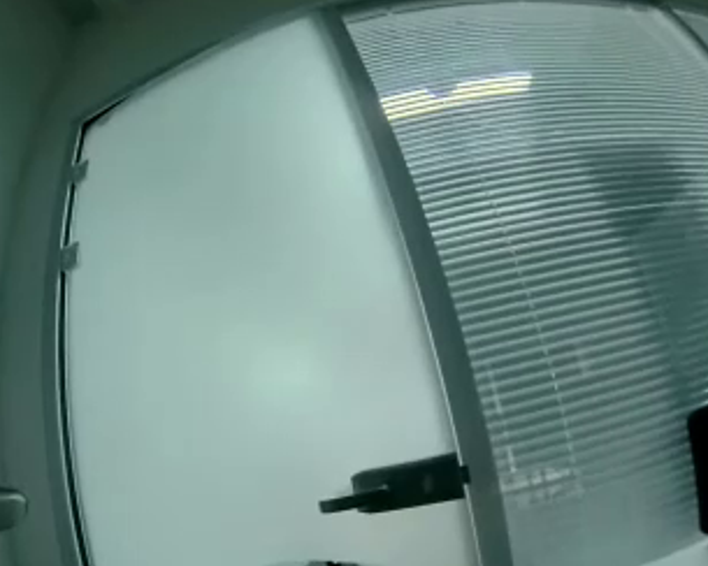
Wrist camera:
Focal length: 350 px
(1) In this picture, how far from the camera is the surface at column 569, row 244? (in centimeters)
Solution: 65.0 cm.
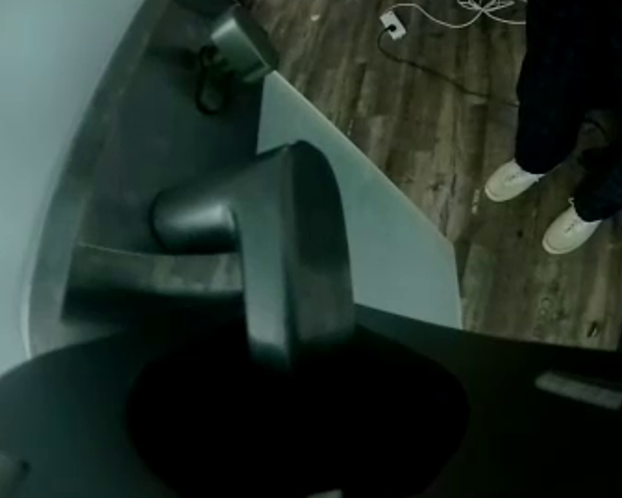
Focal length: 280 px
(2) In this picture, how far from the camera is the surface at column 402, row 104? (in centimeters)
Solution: 105.0 cm.
